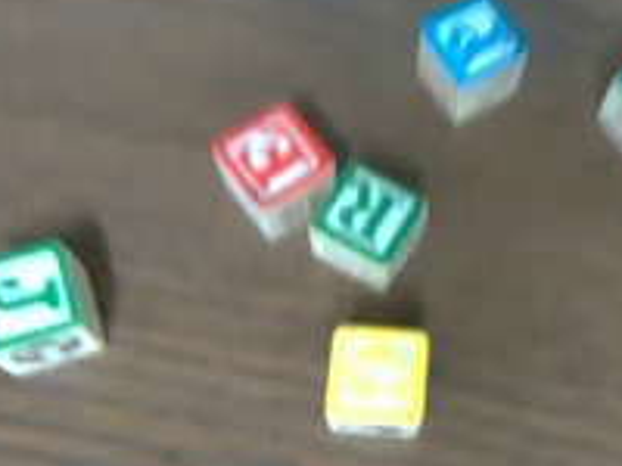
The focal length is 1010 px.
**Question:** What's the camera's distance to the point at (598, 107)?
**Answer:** That's 15.1 in.

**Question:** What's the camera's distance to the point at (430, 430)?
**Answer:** That's 13.7 in.

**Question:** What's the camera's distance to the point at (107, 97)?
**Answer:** That's 15.6 in.

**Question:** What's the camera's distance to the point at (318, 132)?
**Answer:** That's 15.2 in.

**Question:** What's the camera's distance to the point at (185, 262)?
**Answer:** That's 14.7 in.

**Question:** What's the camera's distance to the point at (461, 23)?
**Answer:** That's 14.3 in.

